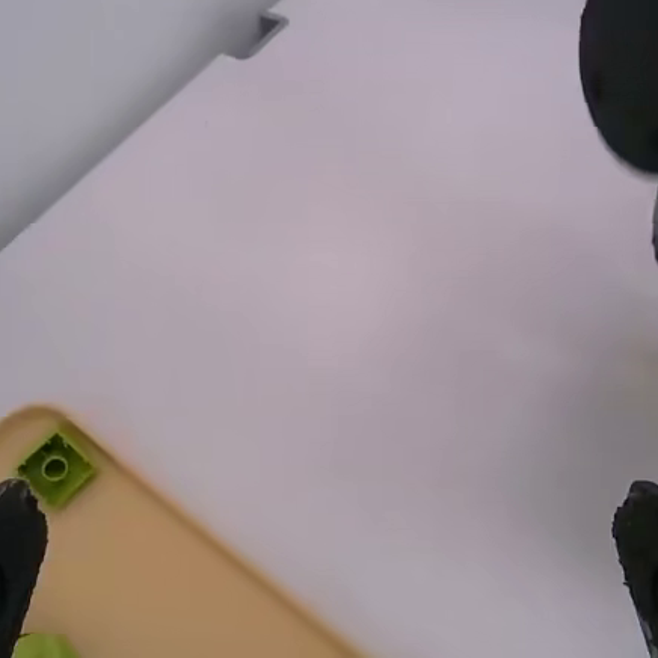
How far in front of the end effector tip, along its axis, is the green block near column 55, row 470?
188mm
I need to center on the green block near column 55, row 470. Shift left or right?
Left
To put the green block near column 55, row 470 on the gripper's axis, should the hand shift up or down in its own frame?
Down
